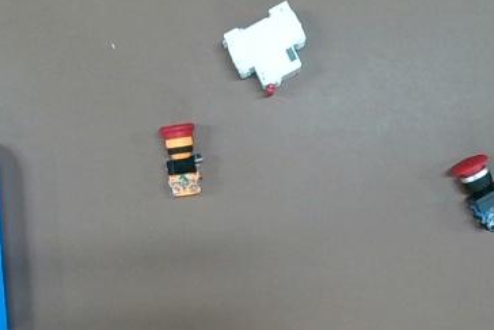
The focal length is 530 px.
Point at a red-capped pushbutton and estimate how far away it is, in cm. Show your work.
Location: (474, 165)
Endpoints: (455, 176), (487, 159)
Size in pixels = sqrt((487 - 455)**2 + (176 - 159)**2) = 36 px
Real size ~ 3.6 cm
Depth = focal length * real size / size in pixels = 530 * 3.6 / 36 = 53.0 cm
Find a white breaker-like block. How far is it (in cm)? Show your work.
Location: (263, 49)
Endpoints: (238, 69), (303, 32)
Size in pixels = sqrt((303 - 238)**2 + (69 - 32)**2) = 75 px
Real size ~ 7.5 cm
Depth = focal length * real size / size in pixels = 530 * 7.5 / 75 = 53.0 cm
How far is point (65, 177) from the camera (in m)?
0.604
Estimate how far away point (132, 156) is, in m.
0.596
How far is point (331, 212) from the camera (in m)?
0.590
